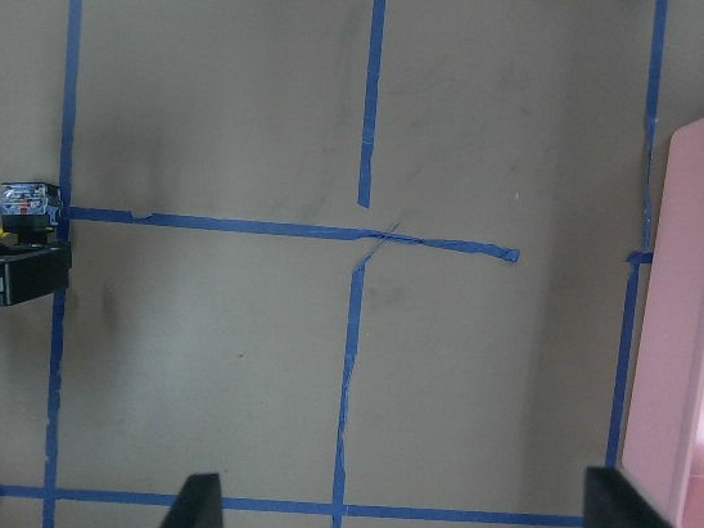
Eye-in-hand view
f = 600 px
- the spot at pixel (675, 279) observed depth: 0.470 meters
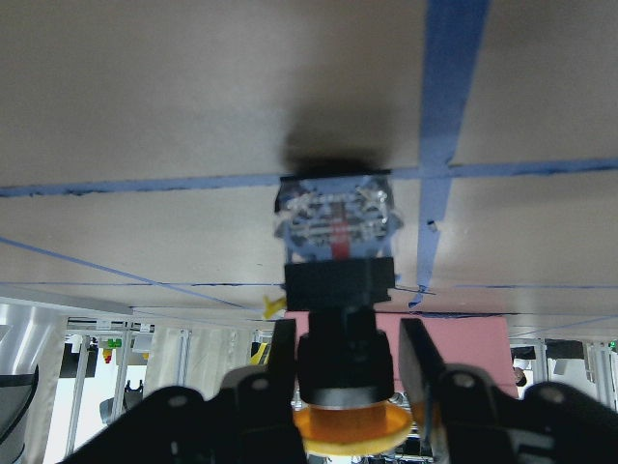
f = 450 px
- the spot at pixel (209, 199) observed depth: 0.176 meters
